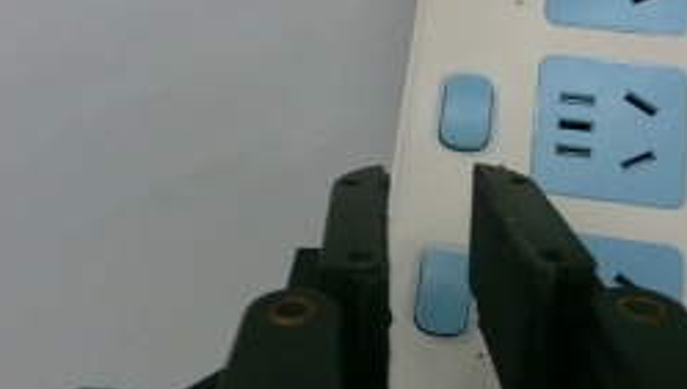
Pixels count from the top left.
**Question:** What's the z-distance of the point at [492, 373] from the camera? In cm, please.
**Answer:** Depth: 12.7 centimeters.

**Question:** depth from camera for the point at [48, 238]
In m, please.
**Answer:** Looks like 0.182 meters.

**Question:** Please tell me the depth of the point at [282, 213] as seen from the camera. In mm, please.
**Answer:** Depth: 172 millimeters.

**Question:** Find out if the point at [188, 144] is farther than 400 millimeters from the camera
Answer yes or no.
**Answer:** no

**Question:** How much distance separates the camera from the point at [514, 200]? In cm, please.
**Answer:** That's 8.8 centimeters.

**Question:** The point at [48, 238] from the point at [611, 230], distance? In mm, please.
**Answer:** 155 millimeters

